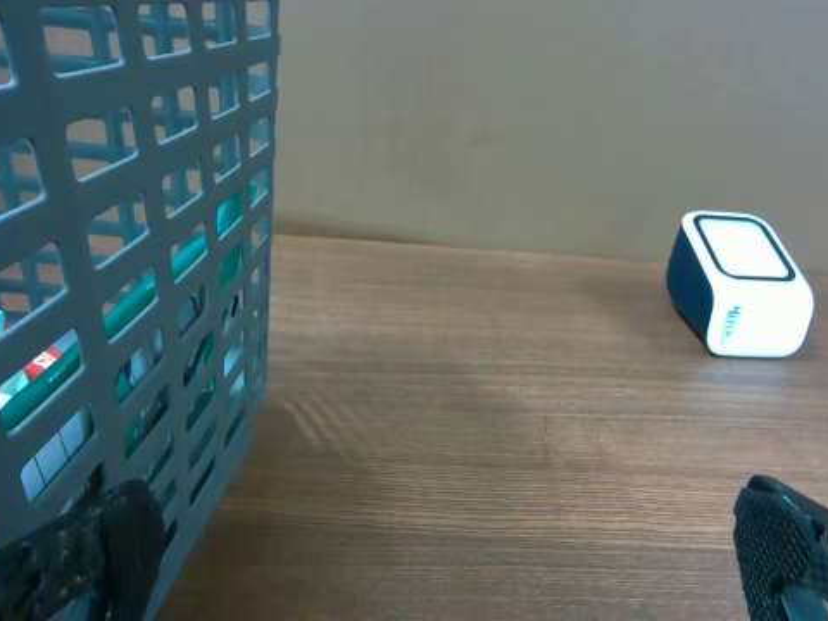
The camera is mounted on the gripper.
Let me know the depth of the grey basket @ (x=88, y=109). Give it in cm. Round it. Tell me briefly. It's about 14 centimetres away.
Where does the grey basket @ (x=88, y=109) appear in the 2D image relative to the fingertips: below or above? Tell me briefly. The grey basket @ (x=88, y=109) appears above the fingertips in the 2D image.
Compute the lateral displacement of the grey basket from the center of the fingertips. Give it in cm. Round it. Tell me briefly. Best guess: 9 centimetres to the left.
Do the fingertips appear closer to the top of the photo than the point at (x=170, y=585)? Yes.
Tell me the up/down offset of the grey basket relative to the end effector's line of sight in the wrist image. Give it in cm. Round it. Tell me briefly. Move 6 centimetres up.
